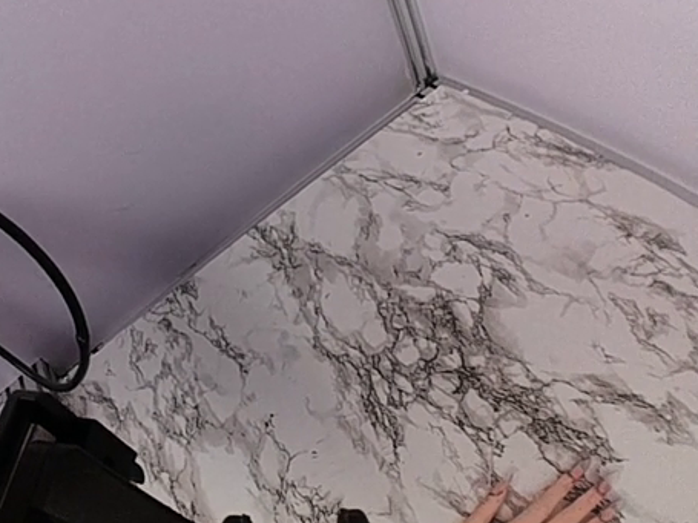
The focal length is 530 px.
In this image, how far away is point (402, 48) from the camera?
781 millimetres

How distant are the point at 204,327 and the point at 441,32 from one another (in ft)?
1.751

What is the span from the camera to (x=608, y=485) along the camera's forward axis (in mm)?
355

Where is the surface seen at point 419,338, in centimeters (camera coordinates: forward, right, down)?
(51.3, 7.0, 7.4)

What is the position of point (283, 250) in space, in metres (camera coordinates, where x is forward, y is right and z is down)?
(0.647, -0.081, -0.013)

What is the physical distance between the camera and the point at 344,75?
2.430ft

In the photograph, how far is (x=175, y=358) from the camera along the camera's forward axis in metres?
0.590

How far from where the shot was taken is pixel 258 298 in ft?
2.003

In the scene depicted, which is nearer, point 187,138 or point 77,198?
point 77,198

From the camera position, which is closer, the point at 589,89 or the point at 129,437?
the point at 129,437

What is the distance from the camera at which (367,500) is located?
1.390ft

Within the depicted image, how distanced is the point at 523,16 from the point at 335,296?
0.412 m

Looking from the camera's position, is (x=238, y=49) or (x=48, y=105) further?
(x=238, y=49)

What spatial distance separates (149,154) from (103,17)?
0.598ft

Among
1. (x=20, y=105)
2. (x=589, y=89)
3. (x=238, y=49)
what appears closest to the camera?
(x=20, y=105)

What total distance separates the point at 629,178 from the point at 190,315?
1.798 ft

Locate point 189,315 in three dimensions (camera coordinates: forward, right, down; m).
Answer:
(0.627, -0.195, 0.066)

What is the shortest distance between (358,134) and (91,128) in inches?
15.37

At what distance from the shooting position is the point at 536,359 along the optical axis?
0.460 metres

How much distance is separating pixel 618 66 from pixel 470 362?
14.39 inches

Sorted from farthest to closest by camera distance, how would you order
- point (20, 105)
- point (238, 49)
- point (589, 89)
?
point (238, 49) > point (589, 89) > point (20, 105)

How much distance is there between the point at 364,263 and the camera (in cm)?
59.4

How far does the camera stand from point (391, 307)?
0.545 m
